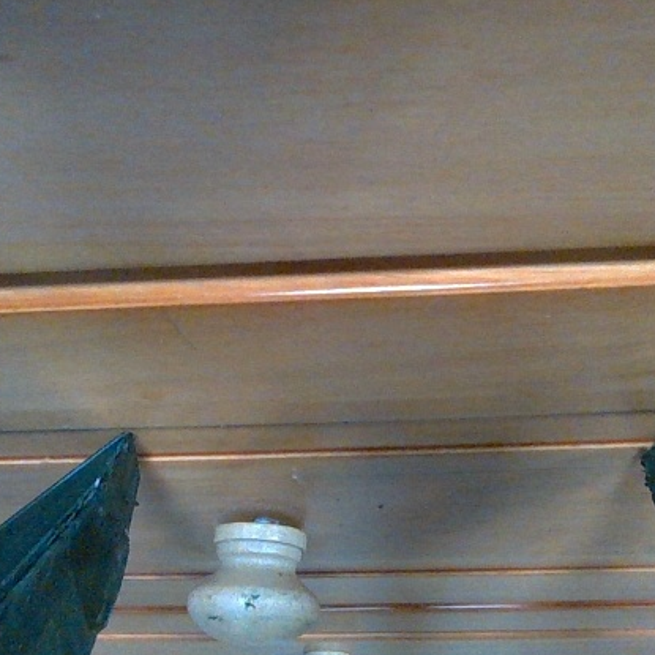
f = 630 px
For the TCP to aim directly at the round knob, the required in-plane correction is 22 mm to the left and 30 mm down.
Seen from the camera, the round knob lies at a depth of 112 mm.
